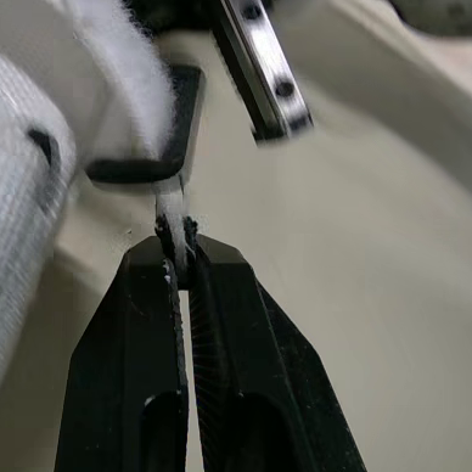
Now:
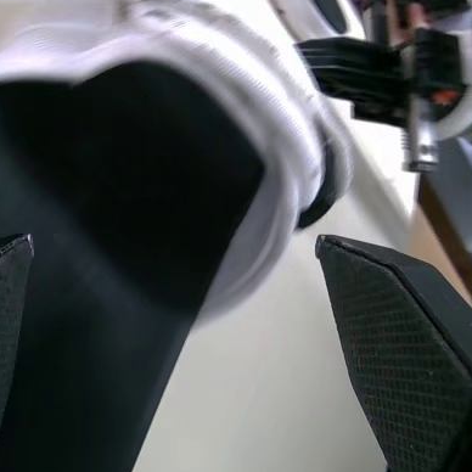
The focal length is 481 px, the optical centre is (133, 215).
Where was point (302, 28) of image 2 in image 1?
out of view
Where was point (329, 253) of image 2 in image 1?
on the gripper
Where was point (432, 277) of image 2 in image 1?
on the gripper
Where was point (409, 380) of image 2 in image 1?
on the gripper
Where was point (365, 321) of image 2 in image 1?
on the gripper
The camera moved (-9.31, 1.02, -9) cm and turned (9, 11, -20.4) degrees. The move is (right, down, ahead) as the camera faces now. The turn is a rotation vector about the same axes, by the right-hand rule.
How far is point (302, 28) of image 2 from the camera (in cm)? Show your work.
Same point in image 1: out of view, so can't triangulate
Estimated depth ≈ 38.5 cm
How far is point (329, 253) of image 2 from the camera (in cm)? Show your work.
Same point in image 1: it moves with the camera, so can't triangulate
Estimated depth ≈ 10.0 cm
